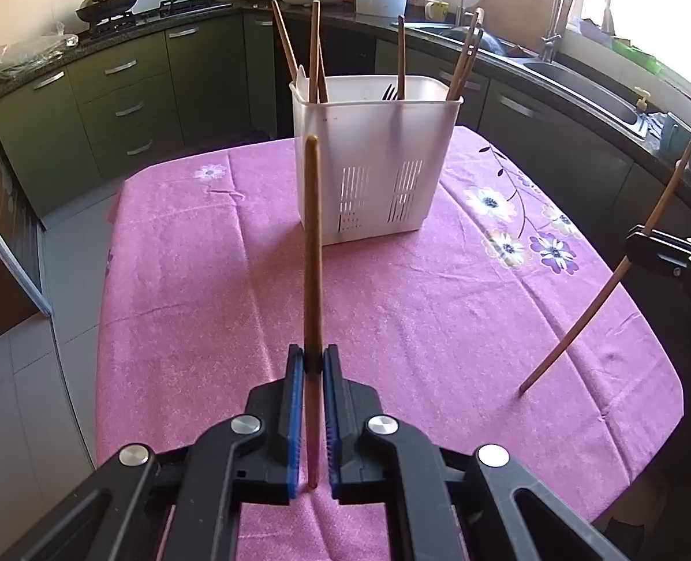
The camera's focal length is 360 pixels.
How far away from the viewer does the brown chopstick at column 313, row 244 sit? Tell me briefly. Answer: Approximately 4.6 in.
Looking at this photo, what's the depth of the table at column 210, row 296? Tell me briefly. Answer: Roughly 12.3 in.
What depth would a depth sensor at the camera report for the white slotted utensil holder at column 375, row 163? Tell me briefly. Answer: The camera is 11.6 in from the white slotted utensil holder at column 375, row 163.
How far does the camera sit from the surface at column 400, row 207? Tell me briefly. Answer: Estimated at 13.8 in.
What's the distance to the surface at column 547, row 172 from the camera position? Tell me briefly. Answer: The depth is 29.1 in.
